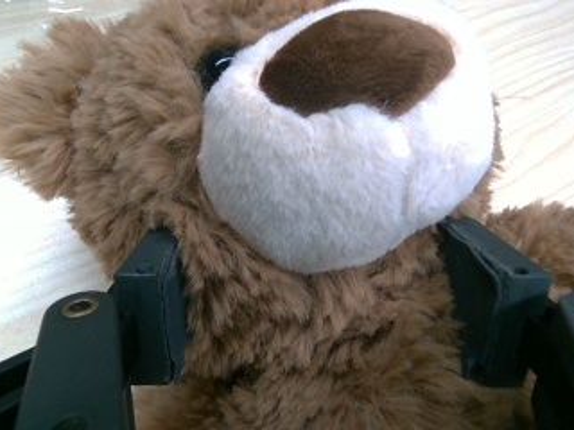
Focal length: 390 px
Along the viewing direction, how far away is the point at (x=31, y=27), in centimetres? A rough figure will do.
19 centimetres
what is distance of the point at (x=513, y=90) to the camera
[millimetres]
268 millimetres
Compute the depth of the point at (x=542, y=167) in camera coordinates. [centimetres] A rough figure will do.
24 centimetres
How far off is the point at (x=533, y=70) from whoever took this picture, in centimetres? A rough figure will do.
28 centimetres
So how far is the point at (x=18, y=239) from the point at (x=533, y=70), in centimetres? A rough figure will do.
33 centimetres
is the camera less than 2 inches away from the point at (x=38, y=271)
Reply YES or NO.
NO
